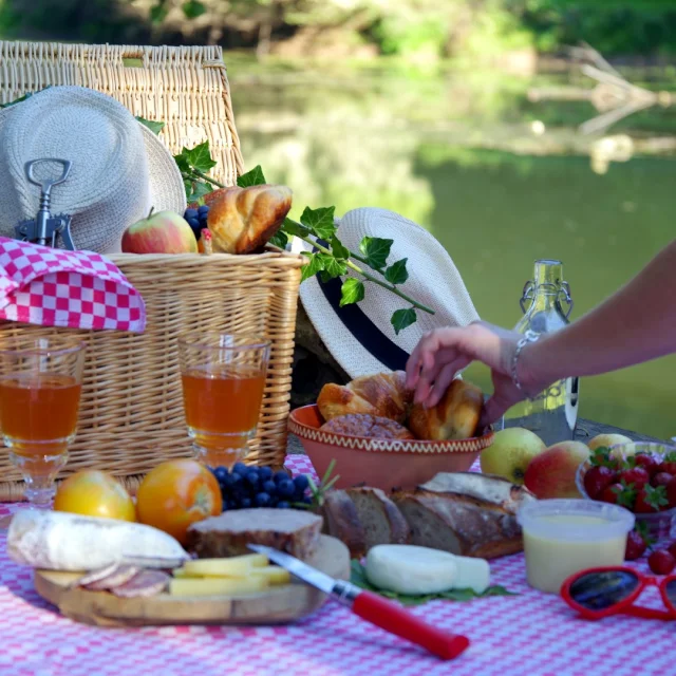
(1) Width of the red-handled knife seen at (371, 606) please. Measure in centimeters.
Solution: 2.0 cm
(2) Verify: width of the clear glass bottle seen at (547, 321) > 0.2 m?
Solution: no
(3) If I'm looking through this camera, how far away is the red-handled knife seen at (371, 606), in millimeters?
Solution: 1235 mm
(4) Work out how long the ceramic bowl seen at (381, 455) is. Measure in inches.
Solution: 6.6 in
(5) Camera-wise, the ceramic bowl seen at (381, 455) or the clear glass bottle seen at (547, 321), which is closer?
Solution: the ceramic bowl
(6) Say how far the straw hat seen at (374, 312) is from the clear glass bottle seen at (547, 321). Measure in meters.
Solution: 0.298 m
